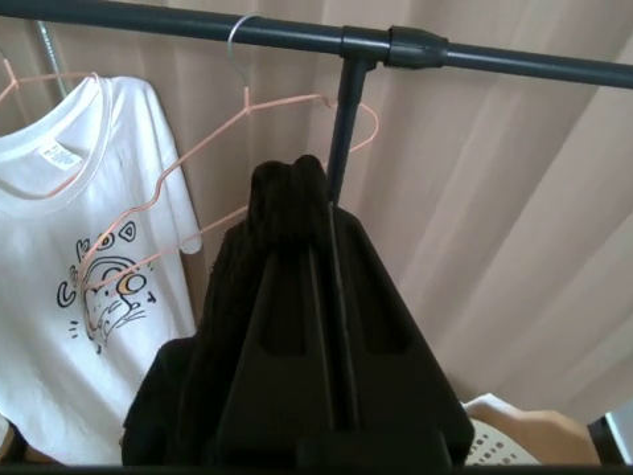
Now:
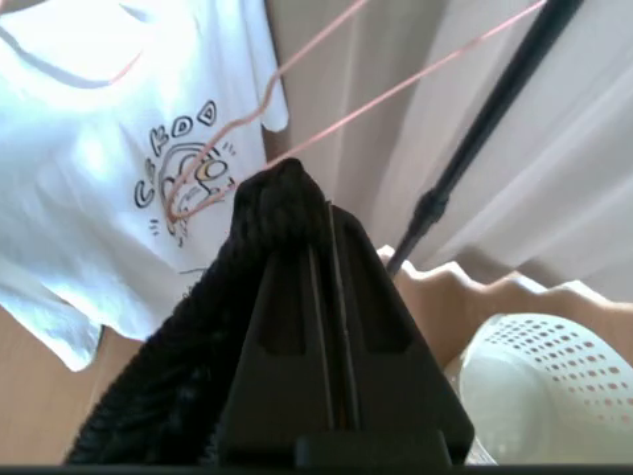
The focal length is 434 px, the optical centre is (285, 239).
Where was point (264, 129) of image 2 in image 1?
[181, 251]
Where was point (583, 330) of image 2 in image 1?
[490, 430]
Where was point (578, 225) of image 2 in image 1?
[462, 329]
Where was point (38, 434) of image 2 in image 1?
out of view
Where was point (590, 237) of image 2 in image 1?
[477, 341]
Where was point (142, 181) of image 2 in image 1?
[65, 282]
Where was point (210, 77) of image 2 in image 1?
[131, 203]
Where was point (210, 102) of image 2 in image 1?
[131, 222]
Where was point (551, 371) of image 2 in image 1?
out of view
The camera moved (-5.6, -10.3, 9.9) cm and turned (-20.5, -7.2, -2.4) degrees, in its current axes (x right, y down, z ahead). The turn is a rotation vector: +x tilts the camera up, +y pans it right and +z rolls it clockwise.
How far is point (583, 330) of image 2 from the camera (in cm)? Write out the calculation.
Match in image 1: (490, 430)
Lens distortion: small
Without the rotation = (490, 430) rotated by (20.5, 7.2, 2.4) degrees = (534, 279)
Parallax in y = 279 - 330 = -51 px
Pixels from centre = 279 - 239 = 40 px
Depth = (focal length * move down - pixels from centre * move ahead) / parallax = (434 * (-10.3) - 40 * 9.9) / (-51) = (-4470.2 - 396) / (-51) = -4866.2 / (-51) = 95.4 cm
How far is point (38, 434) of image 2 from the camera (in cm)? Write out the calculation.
Match in image 1: out of view, so can't triangulate
Depth by eye ≈ 119.5 cm
